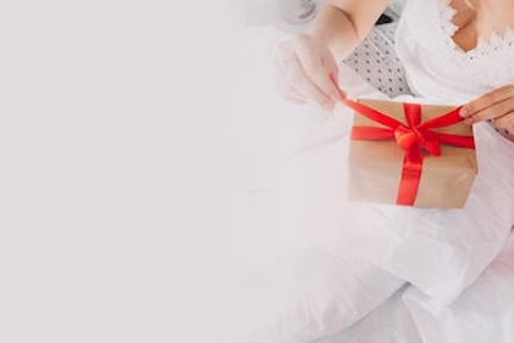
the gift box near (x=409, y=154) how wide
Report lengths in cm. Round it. Looks like 18 centimeters.
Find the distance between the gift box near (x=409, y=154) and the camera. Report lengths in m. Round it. Its depth is about 1.07 meters.
